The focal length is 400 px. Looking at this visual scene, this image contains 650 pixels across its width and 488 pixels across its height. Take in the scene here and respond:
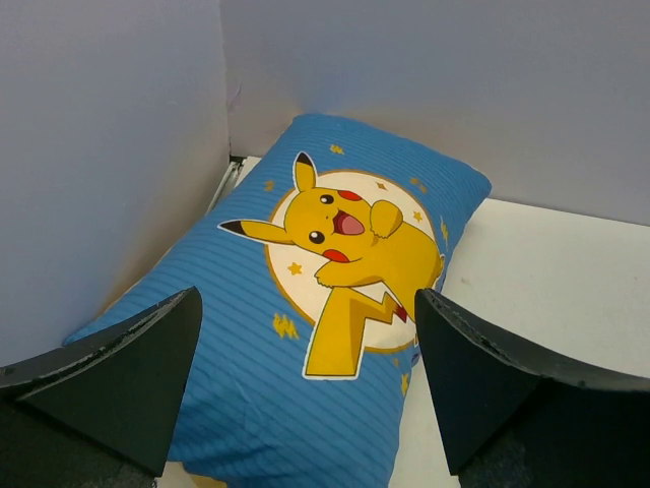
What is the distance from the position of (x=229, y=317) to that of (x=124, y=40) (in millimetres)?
318

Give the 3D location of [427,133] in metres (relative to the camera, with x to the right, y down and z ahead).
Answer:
(0.207, -0.228, 0.790)

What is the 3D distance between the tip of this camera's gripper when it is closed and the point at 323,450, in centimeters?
27.7

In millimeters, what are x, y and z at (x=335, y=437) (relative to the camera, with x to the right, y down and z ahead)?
(12, 177, 373)

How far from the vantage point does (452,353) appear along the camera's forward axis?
106 millimetres

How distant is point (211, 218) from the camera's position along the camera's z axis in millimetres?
509

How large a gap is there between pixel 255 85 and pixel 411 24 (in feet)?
1.012

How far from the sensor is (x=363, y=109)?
773mm

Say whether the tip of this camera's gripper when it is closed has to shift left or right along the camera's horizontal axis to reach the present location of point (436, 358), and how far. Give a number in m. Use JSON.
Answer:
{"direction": "right", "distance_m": 0.039}

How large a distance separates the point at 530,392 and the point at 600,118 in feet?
2.733

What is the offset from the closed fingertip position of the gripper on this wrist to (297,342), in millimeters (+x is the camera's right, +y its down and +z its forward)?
(-21, 75, 246)

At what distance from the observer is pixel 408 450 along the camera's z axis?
0.530 m

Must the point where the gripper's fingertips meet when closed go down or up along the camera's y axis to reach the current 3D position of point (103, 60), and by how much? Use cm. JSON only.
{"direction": "up", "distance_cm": 20.7}

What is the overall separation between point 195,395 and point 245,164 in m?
0.603

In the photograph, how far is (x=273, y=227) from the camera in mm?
472

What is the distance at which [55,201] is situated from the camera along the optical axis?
36.9 cm

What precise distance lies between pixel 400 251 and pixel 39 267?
1.238ft

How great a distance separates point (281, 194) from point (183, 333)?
392 millimetres

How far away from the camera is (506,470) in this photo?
0.076 meters

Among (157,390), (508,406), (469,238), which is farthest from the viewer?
(469,238)

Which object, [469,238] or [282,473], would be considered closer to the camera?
[282,473]

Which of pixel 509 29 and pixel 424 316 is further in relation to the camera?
pixel 509 29

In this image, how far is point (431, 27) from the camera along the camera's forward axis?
2.116ft

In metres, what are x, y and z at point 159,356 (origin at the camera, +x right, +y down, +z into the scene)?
(-0.045, 0.030, 0.110)

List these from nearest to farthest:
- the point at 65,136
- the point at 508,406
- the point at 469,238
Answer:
1. the point at 508,406
2. the point at 65,136
3. the point at 469,238

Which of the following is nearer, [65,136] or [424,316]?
[424,316]

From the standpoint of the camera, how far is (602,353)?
0.653 meters
